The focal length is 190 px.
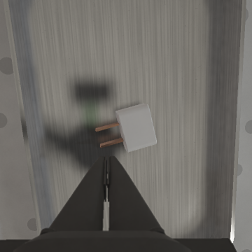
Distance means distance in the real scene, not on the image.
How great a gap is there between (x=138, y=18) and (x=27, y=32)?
3.14 inches

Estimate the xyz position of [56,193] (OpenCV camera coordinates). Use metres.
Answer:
(-0.057, 0.055, 0.152)

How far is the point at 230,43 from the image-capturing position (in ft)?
0.476

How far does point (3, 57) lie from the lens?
0.131m

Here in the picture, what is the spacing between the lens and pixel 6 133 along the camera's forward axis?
0.140 metres

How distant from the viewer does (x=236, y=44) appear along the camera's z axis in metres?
0.140

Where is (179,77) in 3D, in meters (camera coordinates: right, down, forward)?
(0.041, -0.038, 0.153)

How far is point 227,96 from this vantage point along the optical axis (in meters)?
0.153

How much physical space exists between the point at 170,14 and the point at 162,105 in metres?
0.067

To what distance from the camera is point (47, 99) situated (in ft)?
0.455

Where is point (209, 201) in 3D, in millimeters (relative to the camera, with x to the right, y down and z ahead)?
(73, 68, 177)

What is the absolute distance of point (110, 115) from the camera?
0.149m

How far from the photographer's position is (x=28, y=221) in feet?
0.508

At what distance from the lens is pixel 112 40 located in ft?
0.459
